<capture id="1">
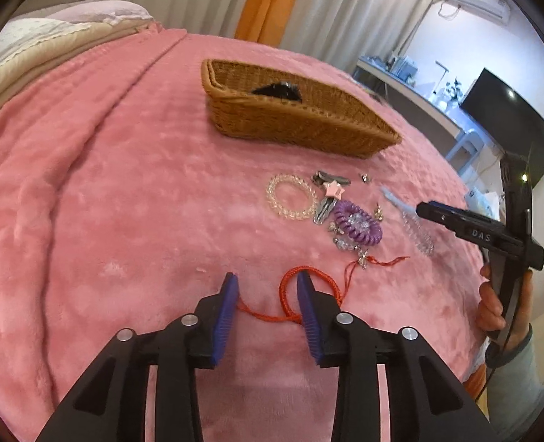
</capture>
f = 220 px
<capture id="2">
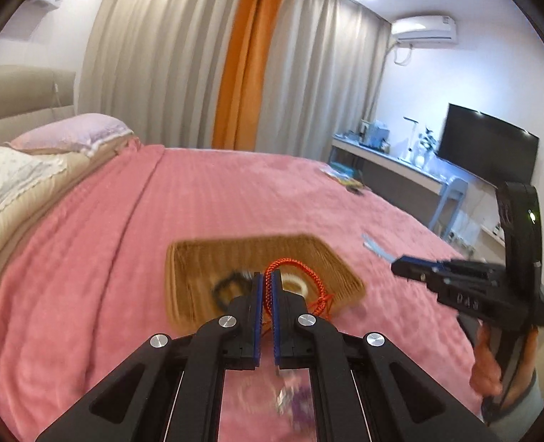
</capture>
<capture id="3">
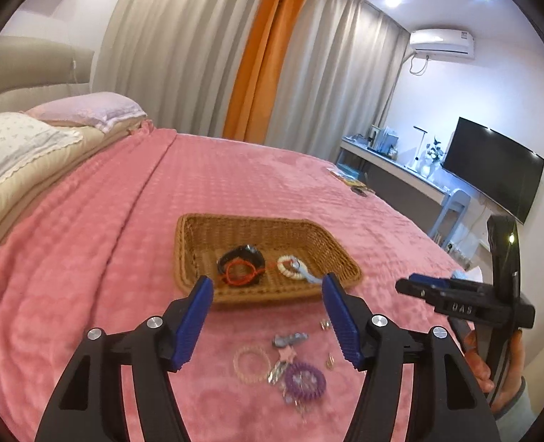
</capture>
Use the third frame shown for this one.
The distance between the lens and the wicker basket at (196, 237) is thirty-seven centimetres.
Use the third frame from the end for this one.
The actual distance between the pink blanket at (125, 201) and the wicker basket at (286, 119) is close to seventeen centimetres.
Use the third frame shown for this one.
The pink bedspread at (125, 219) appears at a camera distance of thirty-seven centimetres.
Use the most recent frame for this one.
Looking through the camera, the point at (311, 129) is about two hundred thirteen centimetres away.
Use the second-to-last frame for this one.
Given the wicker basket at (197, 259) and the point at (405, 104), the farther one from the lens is the point at (405, 104).
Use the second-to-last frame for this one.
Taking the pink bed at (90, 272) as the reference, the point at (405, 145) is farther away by one hundred sixty-one centimetres.
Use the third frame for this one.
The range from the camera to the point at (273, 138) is two hundred eight centimetres.
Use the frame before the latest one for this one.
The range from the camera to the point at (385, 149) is two hundred eight centimetres.
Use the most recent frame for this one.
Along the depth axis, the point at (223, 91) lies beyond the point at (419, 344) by one hundred sixty-two centimetres.
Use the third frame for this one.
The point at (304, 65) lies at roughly one hundred seventy-four centimetres from the camera.
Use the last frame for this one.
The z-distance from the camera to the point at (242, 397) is eighteen centimetres.
